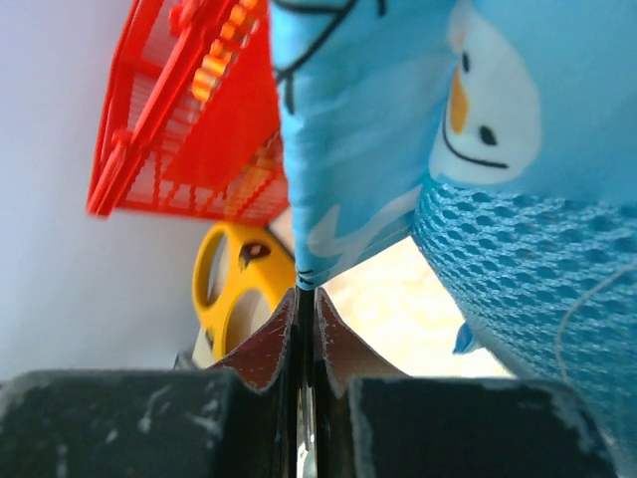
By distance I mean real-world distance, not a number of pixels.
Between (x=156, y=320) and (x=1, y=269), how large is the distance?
24.7 centimetres

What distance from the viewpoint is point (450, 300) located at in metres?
0.336

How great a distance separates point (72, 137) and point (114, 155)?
27.0 cm

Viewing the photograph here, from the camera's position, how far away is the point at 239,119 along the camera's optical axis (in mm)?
388

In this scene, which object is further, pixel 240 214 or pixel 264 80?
pixel 240 214

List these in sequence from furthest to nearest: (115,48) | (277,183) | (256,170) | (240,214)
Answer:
(115,48) → (240,214) → (277,183) → (256,170)

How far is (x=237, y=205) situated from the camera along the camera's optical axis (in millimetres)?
529

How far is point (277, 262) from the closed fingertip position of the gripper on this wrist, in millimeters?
374

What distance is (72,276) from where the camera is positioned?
0.617m

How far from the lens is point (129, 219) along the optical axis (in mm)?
653

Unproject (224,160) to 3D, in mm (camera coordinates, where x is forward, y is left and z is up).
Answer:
(440, 106, 92)

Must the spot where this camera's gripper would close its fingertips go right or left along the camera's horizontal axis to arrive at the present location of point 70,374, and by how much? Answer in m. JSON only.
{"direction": "left", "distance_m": 0.019}

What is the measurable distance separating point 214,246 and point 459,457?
26.99 inches

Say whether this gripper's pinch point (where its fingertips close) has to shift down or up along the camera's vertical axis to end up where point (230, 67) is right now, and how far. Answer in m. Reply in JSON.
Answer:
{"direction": "up", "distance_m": 0.170}

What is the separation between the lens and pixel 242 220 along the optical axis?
566 millimetres

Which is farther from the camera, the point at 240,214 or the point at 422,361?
the point at 240,214

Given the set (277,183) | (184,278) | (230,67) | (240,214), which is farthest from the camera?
(184,278)

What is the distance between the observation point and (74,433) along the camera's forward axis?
0.102ft

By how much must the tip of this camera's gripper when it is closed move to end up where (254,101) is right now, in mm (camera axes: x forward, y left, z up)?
(223, 58, 155)

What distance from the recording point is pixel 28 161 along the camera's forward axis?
0.556 metres

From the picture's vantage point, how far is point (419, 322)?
1.165 ft

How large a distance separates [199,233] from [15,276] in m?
0.284

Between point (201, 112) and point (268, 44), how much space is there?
0.306 feet

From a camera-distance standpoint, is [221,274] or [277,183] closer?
[277,183]

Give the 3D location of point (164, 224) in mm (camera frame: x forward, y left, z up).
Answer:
(689, 272, 32)

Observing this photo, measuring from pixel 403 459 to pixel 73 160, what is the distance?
27.13 inches

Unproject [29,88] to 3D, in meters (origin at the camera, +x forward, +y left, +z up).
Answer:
(0.540, 0.405, 0.216)
